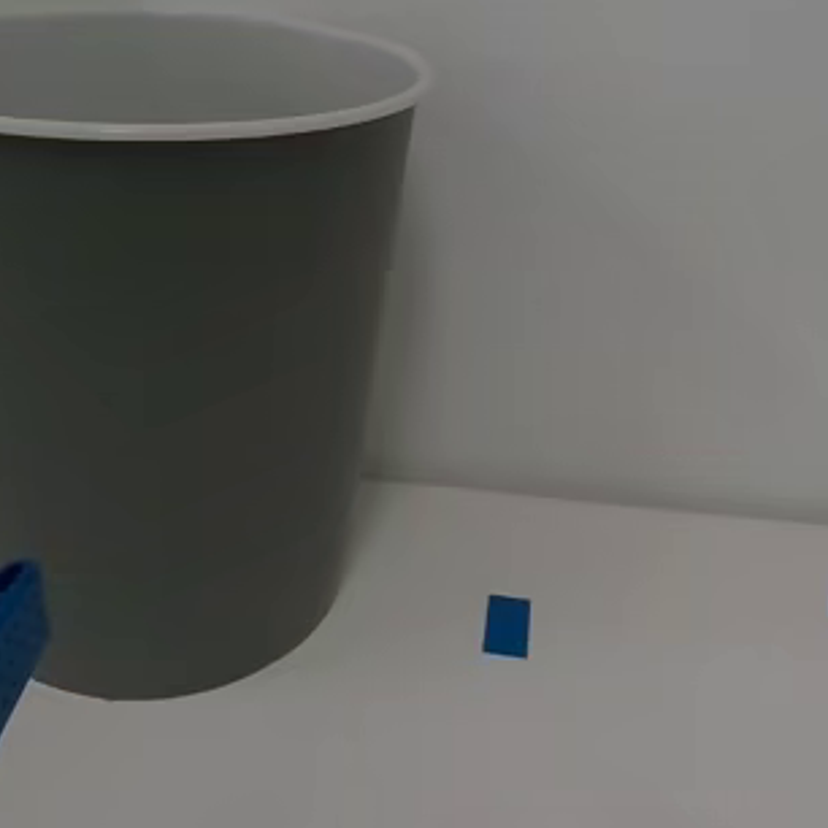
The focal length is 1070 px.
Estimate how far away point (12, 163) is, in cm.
30.2
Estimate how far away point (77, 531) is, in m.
0.372
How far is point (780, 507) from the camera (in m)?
0.566
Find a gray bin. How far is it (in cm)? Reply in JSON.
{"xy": [147, 315], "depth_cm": 33.2}
